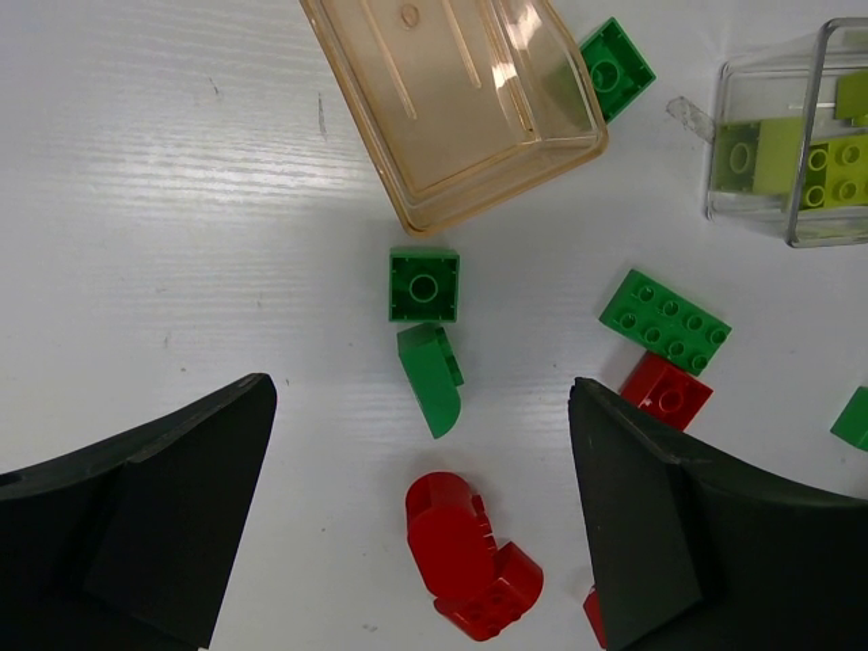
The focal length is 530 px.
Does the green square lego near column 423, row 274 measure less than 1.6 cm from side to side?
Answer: No.
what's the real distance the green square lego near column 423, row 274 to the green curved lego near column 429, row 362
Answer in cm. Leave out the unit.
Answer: 4.0
